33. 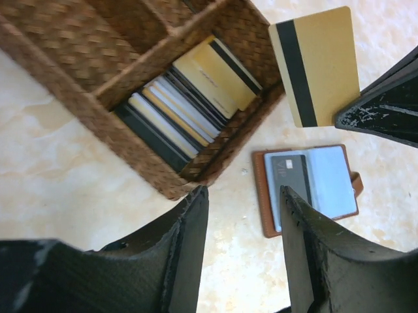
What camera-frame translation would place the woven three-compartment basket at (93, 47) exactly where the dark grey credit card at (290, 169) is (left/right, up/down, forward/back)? right: 209 millimeters / down: 125 millimeters / forward: 74 millimeters
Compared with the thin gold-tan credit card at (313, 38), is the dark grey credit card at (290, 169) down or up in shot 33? down
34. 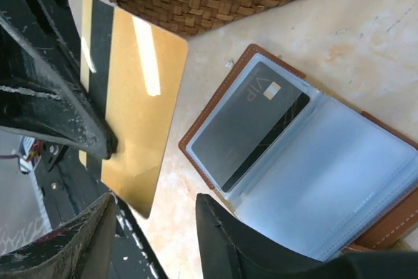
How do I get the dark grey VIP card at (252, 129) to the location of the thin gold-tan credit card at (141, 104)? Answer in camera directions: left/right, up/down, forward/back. left: 70 millimeters / up: 1 millimeter / back: 97 millimeters
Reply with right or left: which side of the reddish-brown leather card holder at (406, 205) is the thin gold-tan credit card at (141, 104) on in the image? left
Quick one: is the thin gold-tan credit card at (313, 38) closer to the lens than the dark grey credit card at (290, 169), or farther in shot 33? closer
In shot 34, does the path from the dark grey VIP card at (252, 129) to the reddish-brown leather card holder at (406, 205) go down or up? down
